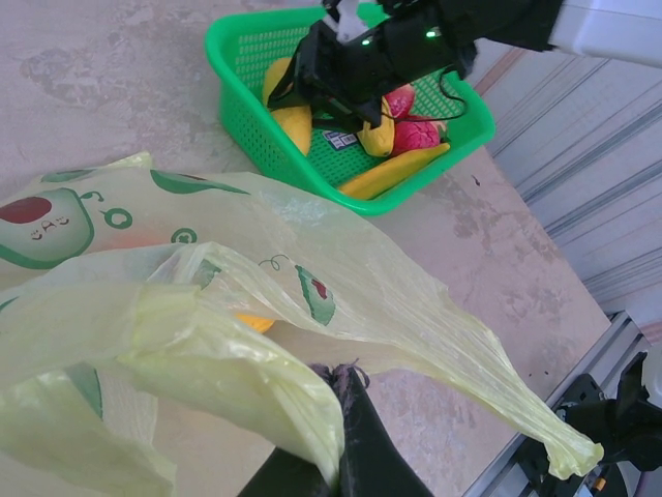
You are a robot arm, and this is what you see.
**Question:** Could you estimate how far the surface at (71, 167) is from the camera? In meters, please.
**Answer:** 0.367m

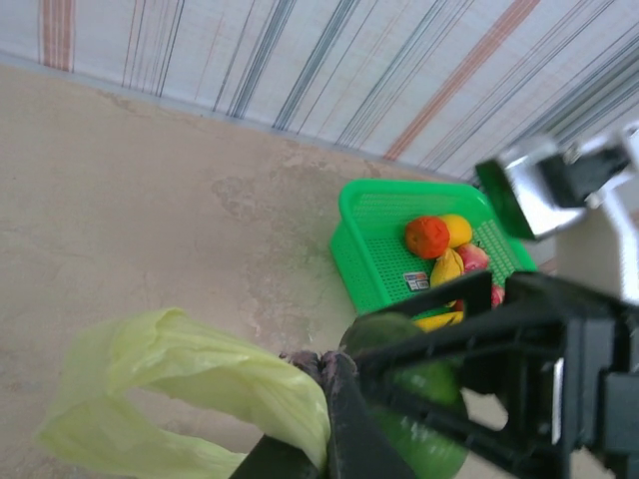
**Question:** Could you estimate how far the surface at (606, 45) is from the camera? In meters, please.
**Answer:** 0.707m

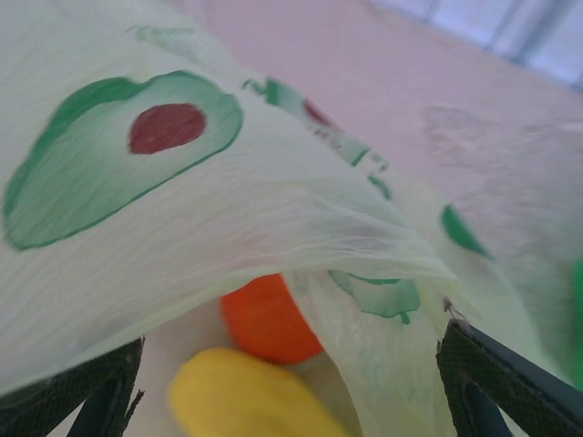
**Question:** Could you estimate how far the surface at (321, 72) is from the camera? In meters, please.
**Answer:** 0.384m

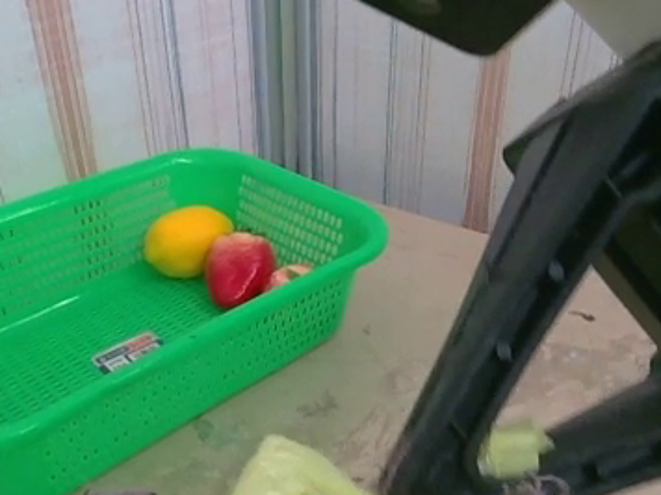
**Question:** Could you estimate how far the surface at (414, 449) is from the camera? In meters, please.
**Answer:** 0.117m

